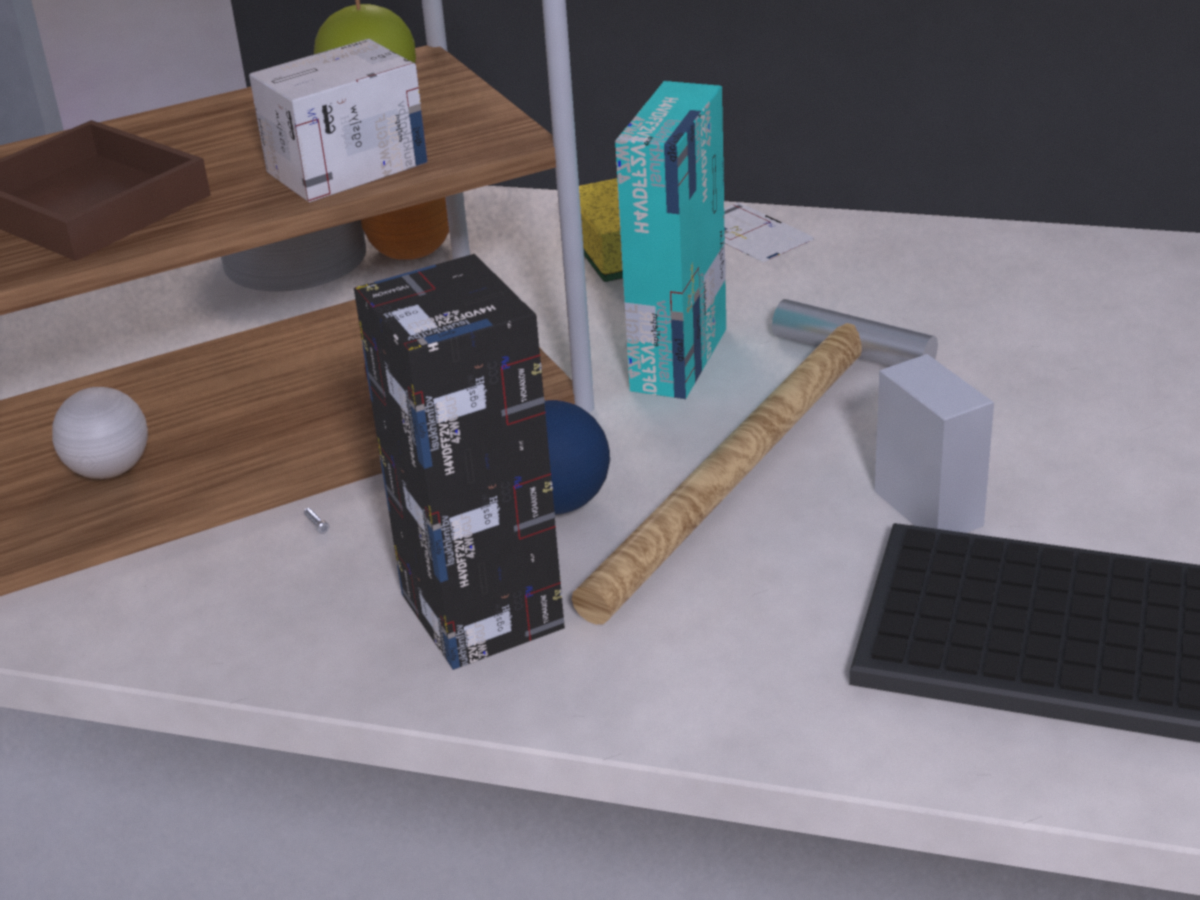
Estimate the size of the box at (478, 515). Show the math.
True span ≈ 21.2 cm
Opposite edges: (439, 264), (500, 652)
Span in pixels = √((500 - 439)² + (652 - 264)²) = 393 px
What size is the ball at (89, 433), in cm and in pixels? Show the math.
True span ≈ 5.6 cm
Opposite edges: (52, 433), (147, 433)
Span in pixels = 147 - 52 = 95 px
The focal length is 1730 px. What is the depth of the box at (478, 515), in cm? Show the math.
Depth = focal length × true span / span in pixels = 1730 × 21.2 / 393 = 93.3 cm
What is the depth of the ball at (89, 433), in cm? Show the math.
Depth = focal length × true span / span in pixels = 1730 × 5.6 / 95 = 102.0 cm
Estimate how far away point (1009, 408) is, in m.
1.104
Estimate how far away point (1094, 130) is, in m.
1.488
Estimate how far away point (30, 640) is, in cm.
96.8
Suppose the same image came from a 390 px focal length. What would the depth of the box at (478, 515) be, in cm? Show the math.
Depth = focal length × true span / span in pixels = 390 × 21.2 / 393 = 21.0 cm
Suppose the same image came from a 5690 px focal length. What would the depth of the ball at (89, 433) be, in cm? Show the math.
Depth = focal length × true span / span in pixels = 5690 × 5.6 / 95 = 335.4 cm
